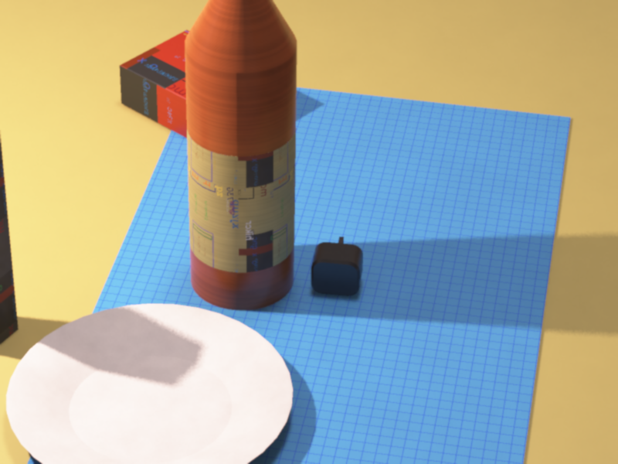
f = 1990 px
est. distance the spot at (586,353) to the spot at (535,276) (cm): 10
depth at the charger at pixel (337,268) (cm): 166
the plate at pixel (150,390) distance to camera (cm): 157
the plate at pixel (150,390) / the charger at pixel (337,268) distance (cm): 20
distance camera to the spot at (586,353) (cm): 162
